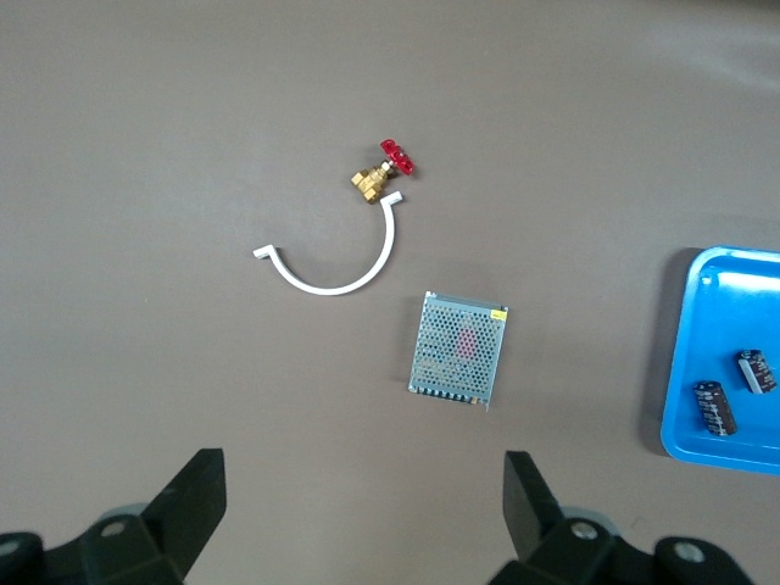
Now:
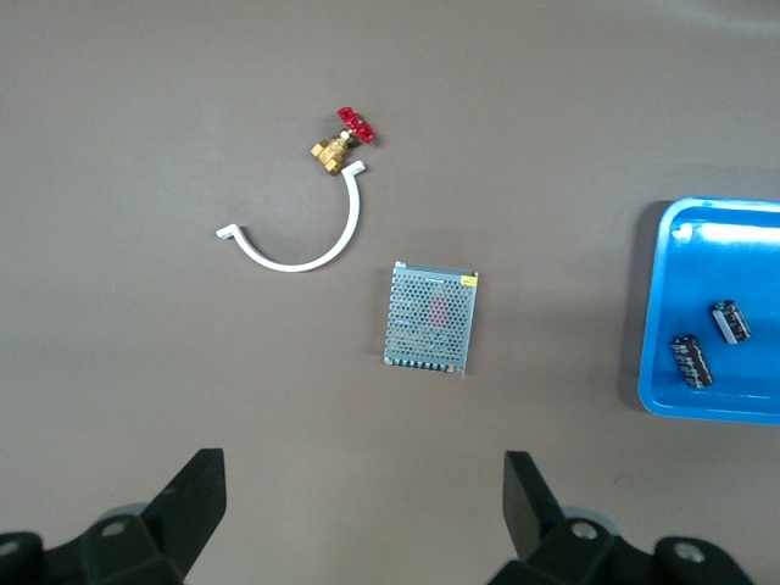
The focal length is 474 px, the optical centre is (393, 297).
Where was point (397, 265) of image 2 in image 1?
[428, 294]
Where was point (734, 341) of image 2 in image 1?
[759, 391]
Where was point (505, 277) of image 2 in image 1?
[533, 313]
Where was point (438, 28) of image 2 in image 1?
[481, 70]
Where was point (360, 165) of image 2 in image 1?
[397, 195]
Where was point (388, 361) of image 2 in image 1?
[412, 389]
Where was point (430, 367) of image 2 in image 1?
[454, 398]
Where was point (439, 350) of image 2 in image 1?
[465, 381]
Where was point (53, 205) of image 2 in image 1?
[96, 215]
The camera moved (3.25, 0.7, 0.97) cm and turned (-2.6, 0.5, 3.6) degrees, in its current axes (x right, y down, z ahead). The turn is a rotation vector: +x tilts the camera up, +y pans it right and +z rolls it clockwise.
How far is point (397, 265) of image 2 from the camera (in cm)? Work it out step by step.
Same point in image 1: (428, 294)
Lens distortion: small
Without the rotation = (428, 294) rotated by (2.6, -0.5, -3.6) degrees = (423, 270)
Parallax in x = 423 - 397 = 26 px
Pixels from centre = 423 - 393 = 30 px
Depth = (focal length · move right - pixels from centre · move ahead) / parallax = (474 · 3.25 - 30 · 0.97) / 26 = (1540.5 - 29.1) / 26 = 1511.4 / 26 = 58.1 cm
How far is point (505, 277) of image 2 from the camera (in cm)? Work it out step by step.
Same point in image 1: (533, 313)
Lens distortion: small
Without the rotation = (533, 313) rotated by (2.6, -0.5, -3.6) degrees = (529, 283)
Parallax in x = 529 - 505 = 24 px
Pixels from centre = 529 - 393 = 136 px
Depth = (focal length · move right - pixels from centre · move ahead) / parallax = (474 · 3.25 - 136 · 0.97) / 24 = (1540.5 - 131.92) / 24 = 1408.58 / 24 = 58.7 cm
